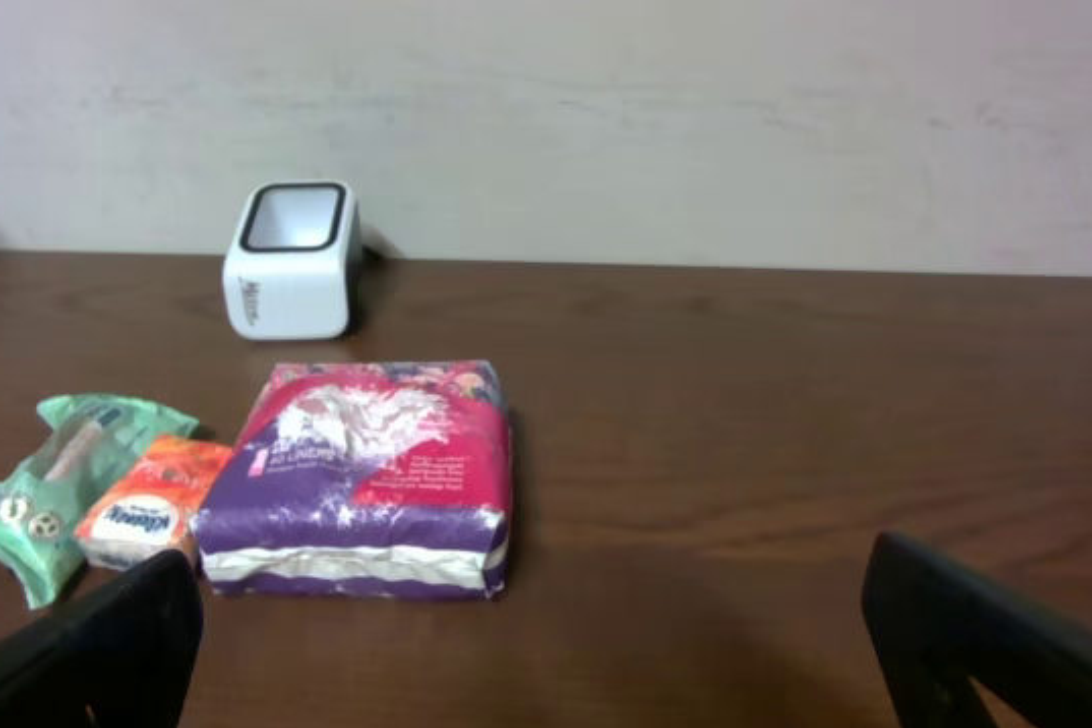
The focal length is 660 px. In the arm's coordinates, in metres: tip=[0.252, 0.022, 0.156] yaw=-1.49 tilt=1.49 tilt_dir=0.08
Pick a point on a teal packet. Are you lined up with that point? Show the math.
Teal packet: at (11, 517)
Going straight down, the gripper lands: below the image
Gap right in the image ≈ -0.227 m
Gap up in the image ≈ 0.150 m
Image right, in the arm's axes = (cos(yaw), sin(yaw)) = (cos(-1.49), sin(-1.49)) = (0.081, -0.997)
Image up, in the arm's axes = (-sin(yaw), cos(yaw)) = (0.997, 0.081)
Move = gap right × image right + gap up × image up = -0.227 × (0.081, -0.997) + 0.150 × (0.997, 0.081) = (0.131, 0.238) m
Target = tip + move = (0.252, 0.022) + (0.131, 0.238) = (0.383, 0.260) m
Length of the move = √(0.131² + 0.238²) = 0.272 m
Lined up (within 0.02 m)? 0.272 ≥ 0.02, so no
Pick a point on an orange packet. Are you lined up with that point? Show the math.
Orange packet: at (133, 525)
Going straight down, the gripper lands: below the image
Gap right in the image ≈ -0.172 m
Gap up in the image ≈ 0.147 m
Image right, in the arm's axes = (cos(yaw), sin(yaw)) = (cos(-1.49), sin(-1.49)) = (0.081, -0.997)
Image up, in the arm's axes = (-sin(yaw), cos(yaw)) = (0.997, 0.081)
Move = gap right × image right + gap up × image up = -0.172 × (0.081, -0.997) + 0.147 × (0.997, 0.081) = (0.133, 0.183) m
Target = tip + move = (0.252, 0.022) + (0.133, 0.183) = (0.385, 0.205) m
Length of the move = √(0.133² + 0.183²) = 0.226 m
Lined up (within 0.02 m)? 0.226 ≥ 0.02, so no
